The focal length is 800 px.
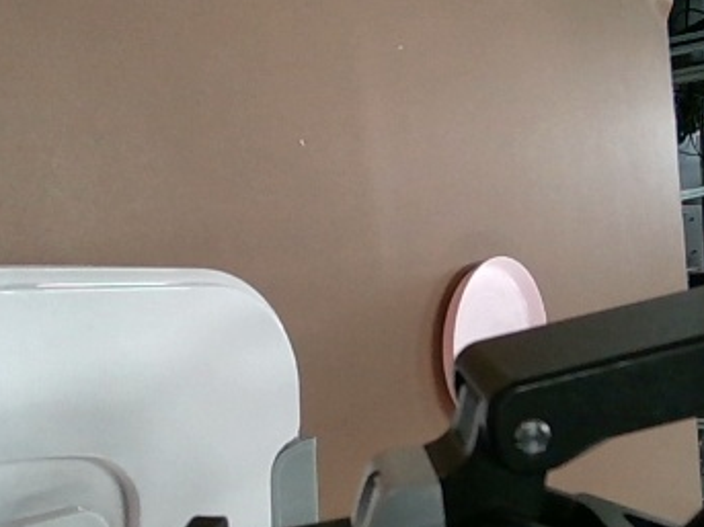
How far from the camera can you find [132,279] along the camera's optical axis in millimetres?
334

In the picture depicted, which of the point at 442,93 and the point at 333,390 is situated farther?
the point at 442,93

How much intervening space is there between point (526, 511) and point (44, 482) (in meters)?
0.24

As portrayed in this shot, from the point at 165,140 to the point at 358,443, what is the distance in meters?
0.30

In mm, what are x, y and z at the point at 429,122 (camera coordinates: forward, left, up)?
(762, -74, 134)

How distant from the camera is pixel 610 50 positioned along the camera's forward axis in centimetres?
108.5

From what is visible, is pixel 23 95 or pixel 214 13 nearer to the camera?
pixel 23 95

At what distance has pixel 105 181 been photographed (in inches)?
19.56

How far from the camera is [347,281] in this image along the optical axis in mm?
665

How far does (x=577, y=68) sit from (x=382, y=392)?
1.771 feet

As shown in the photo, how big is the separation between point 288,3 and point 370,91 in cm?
11.0

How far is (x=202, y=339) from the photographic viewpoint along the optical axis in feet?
1.17

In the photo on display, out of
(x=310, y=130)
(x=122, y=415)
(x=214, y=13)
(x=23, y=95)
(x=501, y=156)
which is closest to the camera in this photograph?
(x=122, y=415)

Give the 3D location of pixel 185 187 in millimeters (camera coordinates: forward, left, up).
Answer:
(544, 113, 51)

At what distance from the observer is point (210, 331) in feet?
1.18

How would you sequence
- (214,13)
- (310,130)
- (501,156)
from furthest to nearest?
1. (501,156)
2. (310,130)
3. (214,13)

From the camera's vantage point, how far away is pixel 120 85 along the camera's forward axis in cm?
50.8

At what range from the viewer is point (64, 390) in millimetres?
307

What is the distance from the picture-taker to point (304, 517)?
1.291 ft

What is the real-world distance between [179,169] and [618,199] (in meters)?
0.73

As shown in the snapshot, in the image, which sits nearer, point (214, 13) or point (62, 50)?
point (62, 50)

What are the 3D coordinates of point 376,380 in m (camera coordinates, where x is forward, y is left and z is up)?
(0.688, -0.021, -0.102)

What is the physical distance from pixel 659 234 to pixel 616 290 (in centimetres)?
18.3
